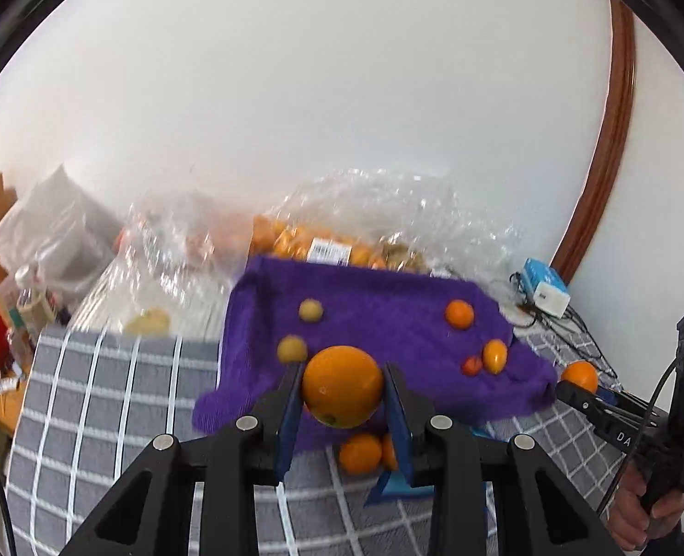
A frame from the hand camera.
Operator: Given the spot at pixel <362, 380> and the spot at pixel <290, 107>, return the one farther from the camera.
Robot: the spot at pixel <290, 107>
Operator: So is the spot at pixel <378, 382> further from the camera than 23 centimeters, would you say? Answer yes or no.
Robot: no
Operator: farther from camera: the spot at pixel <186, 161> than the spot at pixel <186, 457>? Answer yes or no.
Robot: yes
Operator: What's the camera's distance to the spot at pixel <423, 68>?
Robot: 36 centimeters
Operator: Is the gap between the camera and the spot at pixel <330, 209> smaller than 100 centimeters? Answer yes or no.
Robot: yes
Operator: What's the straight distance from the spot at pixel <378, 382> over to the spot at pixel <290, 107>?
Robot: 42 centimeters
